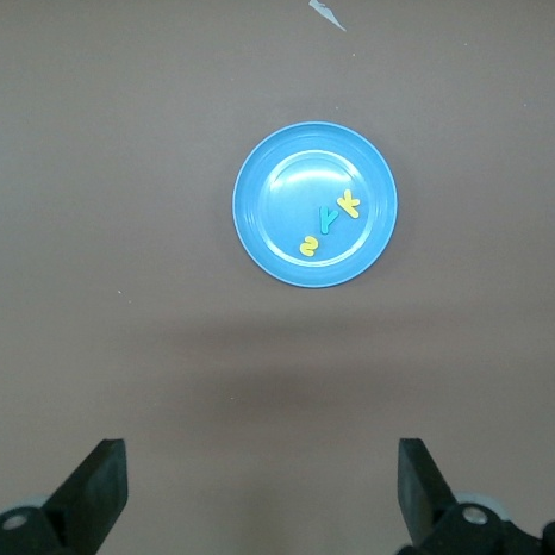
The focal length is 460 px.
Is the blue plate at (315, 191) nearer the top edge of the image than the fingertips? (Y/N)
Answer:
Y.
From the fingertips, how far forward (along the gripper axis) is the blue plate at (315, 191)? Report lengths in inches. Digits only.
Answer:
16.4
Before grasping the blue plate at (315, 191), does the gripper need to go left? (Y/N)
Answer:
N.
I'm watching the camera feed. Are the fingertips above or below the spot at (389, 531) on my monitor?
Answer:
Above.
